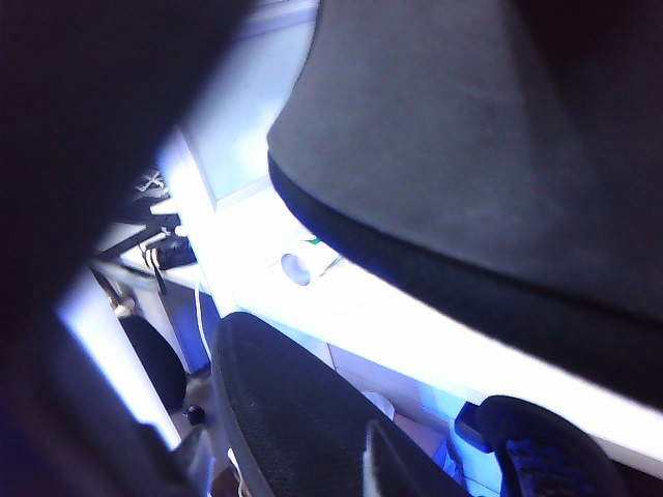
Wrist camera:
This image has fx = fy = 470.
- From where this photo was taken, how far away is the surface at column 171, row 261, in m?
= 1.151
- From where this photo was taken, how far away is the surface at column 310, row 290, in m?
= 0.869
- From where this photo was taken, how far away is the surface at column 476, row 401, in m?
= 0.577
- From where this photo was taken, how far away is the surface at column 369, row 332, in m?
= 0.716
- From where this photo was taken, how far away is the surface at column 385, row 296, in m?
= 0.789
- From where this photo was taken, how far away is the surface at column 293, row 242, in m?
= 0.993
